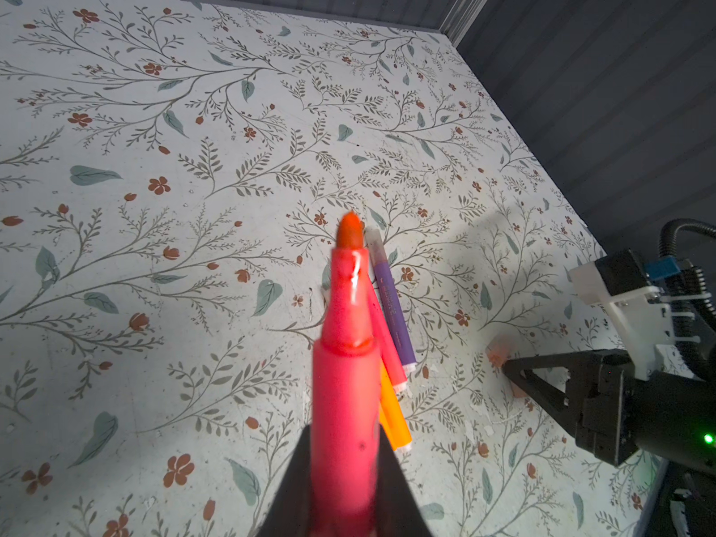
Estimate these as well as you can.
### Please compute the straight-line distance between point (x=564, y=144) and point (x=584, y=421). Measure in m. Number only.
0.521

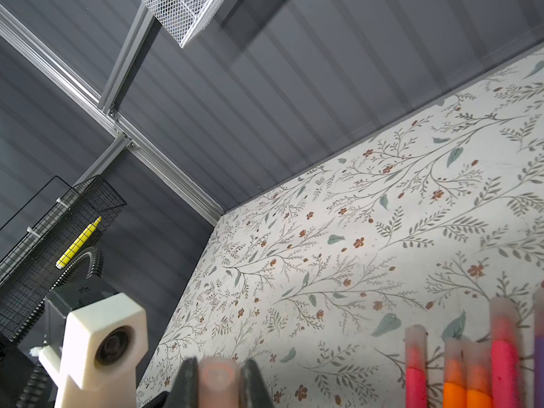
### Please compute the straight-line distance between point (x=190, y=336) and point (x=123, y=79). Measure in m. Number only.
0.597

